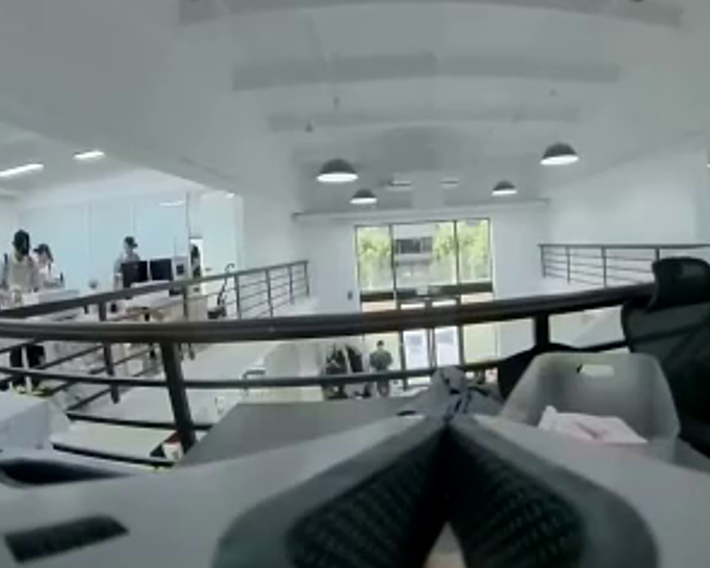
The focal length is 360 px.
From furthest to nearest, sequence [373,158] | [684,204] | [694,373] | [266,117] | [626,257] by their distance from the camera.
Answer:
1. [373,158]
2. [266,117]
3. [626,257]
4. [684,204]
5. [694,373]

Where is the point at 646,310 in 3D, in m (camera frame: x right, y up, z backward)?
(0.925, -0.116, -0.943)

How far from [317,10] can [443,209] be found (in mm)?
4709

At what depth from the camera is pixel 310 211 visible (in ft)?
23.841

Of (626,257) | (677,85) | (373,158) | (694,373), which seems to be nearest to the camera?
(694,373)

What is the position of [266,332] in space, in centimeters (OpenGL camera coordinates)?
(-30.8, -16.9, -131.3)

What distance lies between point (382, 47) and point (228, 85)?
6.817 feet

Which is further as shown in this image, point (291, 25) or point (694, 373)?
point (291, 25)

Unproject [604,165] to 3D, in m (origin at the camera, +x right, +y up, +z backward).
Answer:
(3.818, 1.798, -4.550)

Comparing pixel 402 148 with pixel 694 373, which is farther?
pixel 402 148

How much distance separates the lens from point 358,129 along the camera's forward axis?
5.788 m

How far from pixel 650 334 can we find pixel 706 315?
0.932 feet

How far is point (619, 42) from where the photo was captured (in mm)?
3094

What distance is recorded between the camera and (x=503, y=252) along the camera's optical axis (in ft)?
23.067

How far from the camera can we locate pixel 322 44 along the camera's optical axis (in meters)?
3.811

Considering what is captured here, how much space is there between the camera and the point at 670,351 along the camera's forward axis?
35.94 inches

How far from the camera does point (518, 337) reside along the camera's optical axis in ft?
23.611

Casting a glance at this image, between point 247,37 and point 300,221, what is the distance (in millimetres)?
4045

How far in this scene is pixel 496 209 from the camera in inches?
274.94

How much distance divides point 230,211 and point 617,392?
19.055 ft

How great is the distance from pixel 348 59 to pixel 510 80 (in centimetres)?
222.9

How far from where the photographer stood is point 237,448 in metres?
0.986

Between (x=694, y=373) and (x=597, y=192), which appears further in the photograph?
(x=597, y=192)
